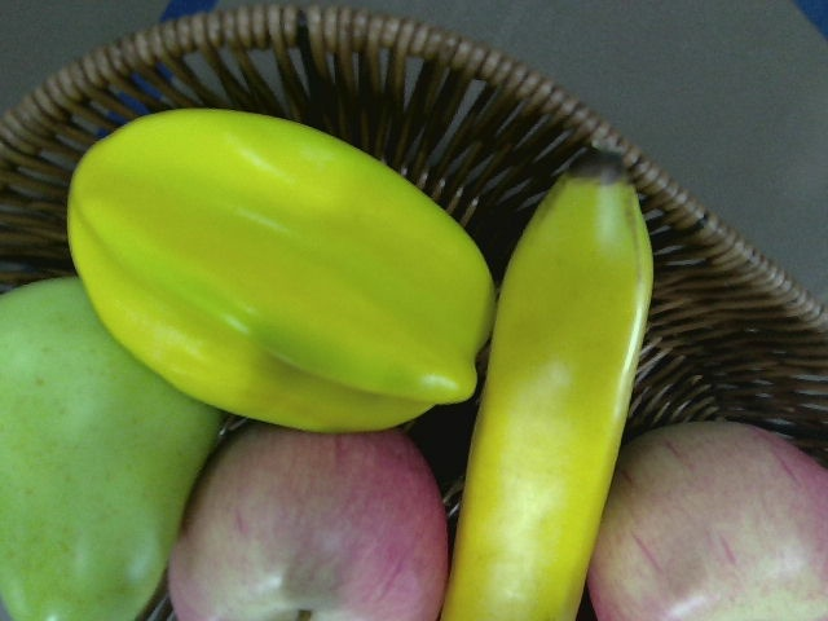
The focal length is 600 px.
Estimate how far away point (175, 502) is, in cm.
14.9
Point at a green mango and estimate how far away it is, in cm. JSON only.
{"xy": [105, 446], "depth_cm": 13.8}
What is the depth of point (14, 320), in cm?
14.0
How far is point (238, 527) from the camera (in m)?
0.15
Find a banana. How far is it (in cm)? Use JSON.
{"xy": [571, 320], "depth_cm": 13.9}
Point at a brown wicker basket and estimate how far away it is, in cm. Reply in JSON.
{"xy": [481, 130], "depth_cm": 15.0}
